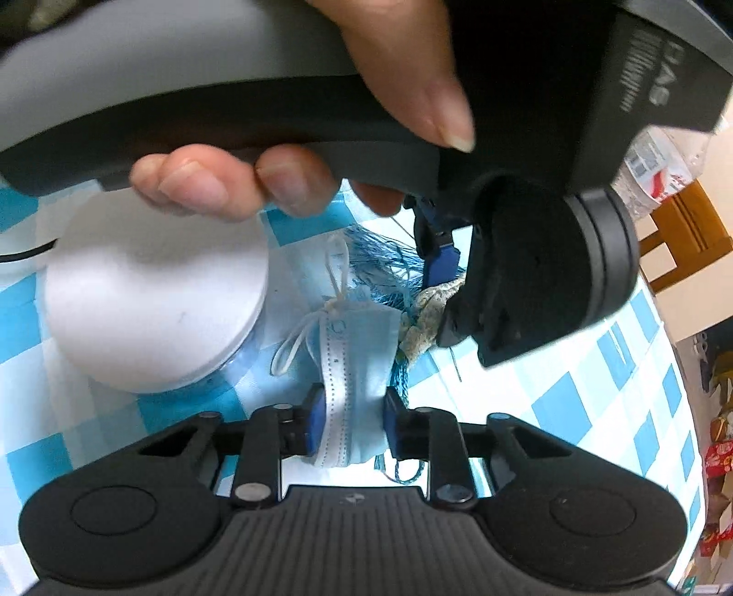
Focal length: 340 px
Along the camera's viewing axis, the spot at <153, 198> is 6.6 cm out.
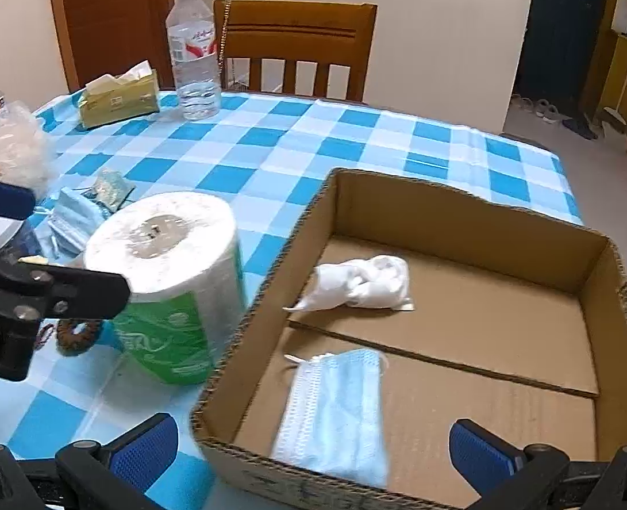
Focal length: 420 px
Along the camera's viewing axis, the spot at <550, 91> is 321.0 cm out.
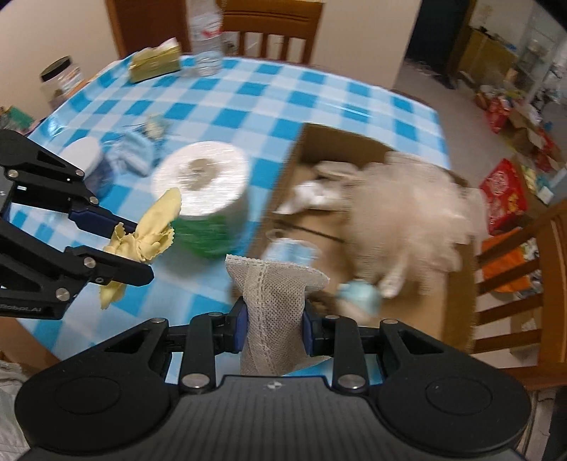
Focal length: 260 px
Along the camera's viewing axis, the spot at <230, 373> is 25.6 cm out.
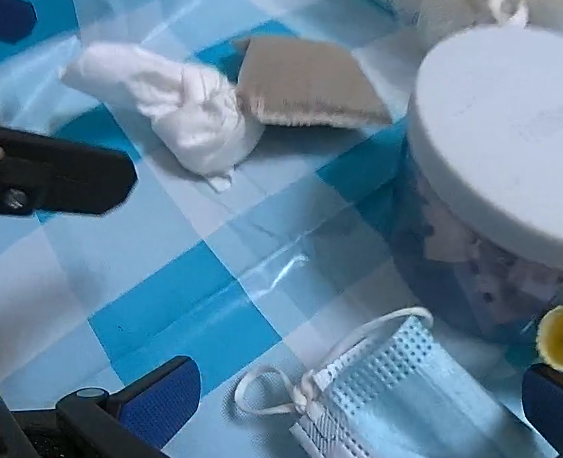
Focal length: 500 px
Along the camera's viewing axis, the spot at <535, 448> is 12.3 cm out.
